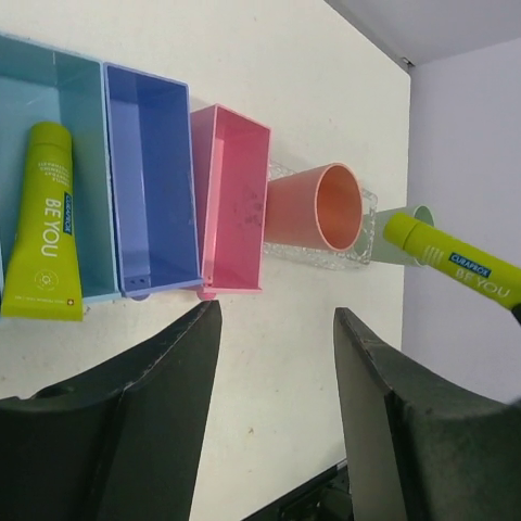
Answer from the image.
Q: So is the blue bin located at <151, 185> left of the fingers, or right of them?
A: From what I can see, left.
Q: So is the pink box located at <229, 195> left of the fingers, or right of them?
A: From what I can see, left.
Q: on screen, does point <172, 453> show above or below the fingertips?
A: In the picture, point <172, 453> is below the fingertips.
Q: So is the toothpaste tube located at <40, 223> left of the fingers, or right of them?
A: From what I can see, left.
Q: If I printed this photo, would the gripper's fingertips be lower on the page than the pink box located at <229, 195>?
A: Yes.
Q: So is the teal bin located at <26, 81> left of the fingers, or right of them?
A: From what I can see, left.
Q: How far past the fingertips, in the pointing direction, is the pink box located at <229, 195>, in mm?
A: 264 mm or so.
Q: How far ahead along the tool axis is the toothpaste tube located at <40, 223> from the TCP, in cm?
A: Approx. 11.0 cm.
